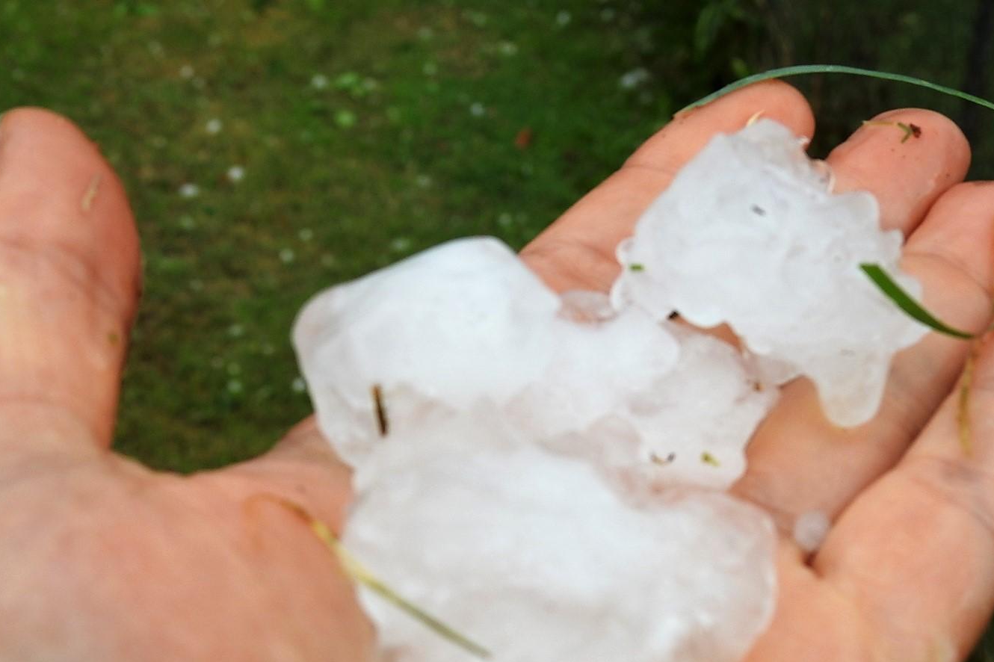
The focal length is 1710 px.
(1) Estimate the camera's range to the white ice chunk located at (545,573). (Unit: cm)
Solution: 20.5 centimeters
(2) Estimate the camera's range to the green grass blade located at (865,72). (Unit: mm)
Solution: 263 millimeters
